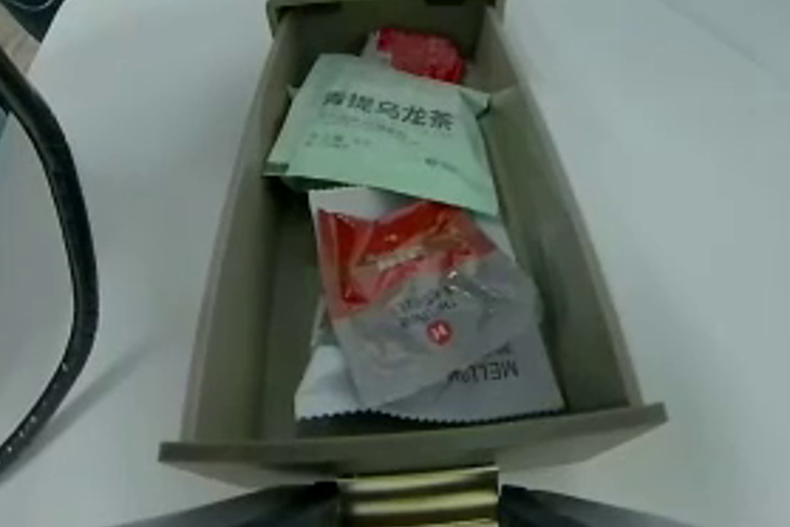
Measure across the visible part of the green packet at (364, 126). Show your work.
Actual size ~ 8.5 cm
Opposite edges: (286, 113), (484, 147)
Apparent size = sqrt((484 - 286)**2 + (147 - 113)**2) = 201 px
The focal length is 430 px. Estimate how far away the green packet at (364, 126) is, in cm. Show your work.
Depth = focal length * actual size / apparent size = 430 * 8.5 / 201 = 18.2 cm
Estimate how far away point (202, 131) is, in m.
0.232
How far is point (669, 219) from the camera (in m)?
0.200
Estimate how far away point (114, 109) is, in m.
0.250
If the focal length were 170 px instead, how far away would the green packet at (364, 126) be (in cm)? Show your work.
Depth = focal length * actual size / apparent size = 170 * 8.5 / 201 = 7.2 cm
